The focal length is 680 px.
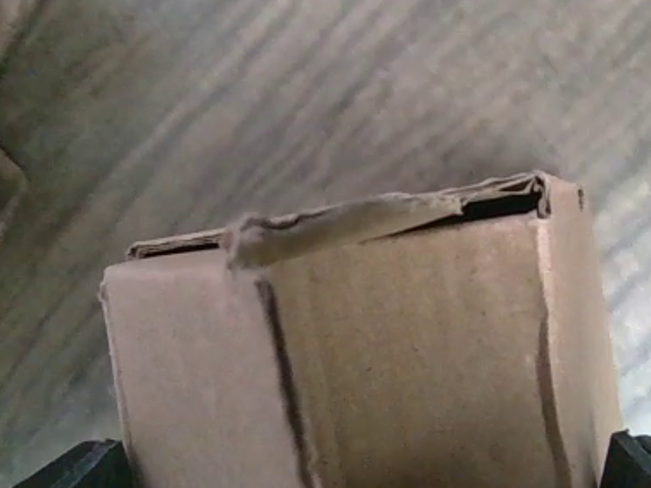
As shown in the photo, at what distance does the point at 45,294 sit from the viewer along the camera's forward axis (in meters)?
0.218

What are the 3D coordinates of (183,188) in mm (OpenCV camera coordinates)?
(-42, -17, 204)

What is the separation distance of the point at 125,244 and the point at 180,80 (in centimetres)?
5.2

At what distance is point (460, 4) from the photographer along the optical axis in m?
0.181

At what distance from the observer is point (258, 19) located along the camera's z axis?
19.6cm

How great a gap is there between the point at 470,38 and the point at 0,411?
0.186 meters

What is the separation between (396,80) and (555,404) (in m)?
0.131

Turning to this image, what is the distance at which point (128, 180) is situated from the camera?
0.209 m

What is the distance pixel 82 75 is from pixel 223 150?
53mm

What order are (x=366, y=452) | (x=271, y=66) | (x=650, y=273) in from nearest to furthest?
1. (x=366, y=452)
2. (x=650, y=273)
3. (x=271, y=66)

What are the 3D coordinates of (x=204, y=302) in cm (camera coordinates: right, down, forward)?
(-1.5, 0.7, 8.4)

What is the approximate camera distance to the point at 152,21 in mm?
205

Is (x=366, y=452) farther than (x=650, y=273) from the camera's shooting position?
No

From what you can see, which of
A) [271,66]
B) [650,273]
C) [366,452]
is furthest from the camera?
[271,66]

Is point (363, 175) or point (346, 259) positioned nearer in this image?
point (346, 259)

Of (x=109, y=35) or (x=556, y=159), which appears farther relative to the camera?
(x=109, y=35)

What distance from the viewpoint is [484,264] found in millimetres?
72

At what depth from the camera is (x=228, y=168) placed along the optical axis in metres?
0.200

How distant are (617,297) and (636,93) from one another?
5.3 cm

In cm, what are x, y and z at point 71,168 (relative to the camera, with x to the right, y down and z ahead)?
(-7.9, -2.4, 21.4)

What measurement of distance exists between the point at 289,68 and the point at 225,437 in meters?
0.133

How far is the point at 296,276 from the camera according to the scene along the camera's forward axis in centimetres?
8.0

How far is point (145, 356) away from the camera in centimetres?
9.0
